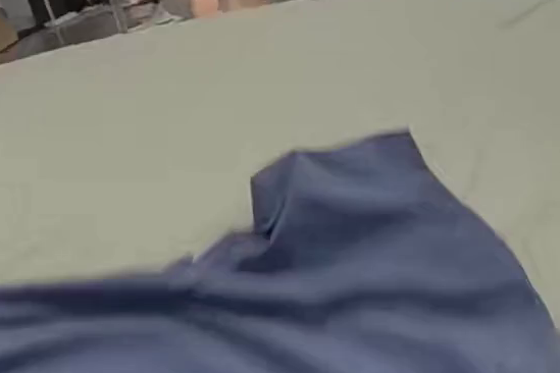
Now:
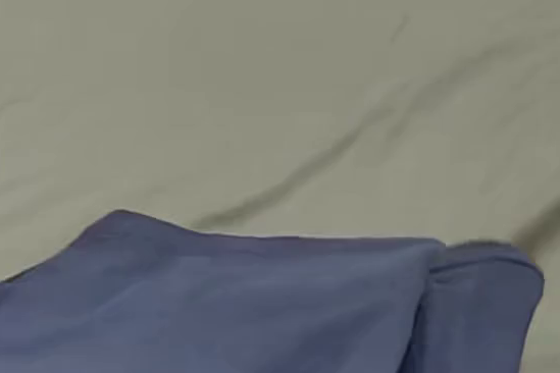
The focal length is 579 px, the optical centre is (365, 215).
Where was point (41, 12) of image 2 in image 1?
[93, 148]
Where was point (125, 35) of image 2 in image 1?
[189, 182]
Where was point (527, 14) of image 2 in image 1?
out of view
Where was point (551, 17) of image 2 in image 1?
out of view
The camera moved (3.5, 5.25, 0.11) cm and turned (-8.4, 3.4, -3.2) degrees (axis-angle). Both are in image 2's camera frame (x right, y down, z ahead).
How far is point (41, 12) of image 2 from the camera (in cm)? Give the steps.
In image 1: (93, 148)
Lens distortion: too large to triangulate
Depth by eye ≈ 59.0 cm
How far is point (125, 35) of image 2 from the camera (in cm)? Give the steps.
In image 1: (189, 182)
Lens distortion: too large to triangulate
Depth by eye ≈ 49.0 cm
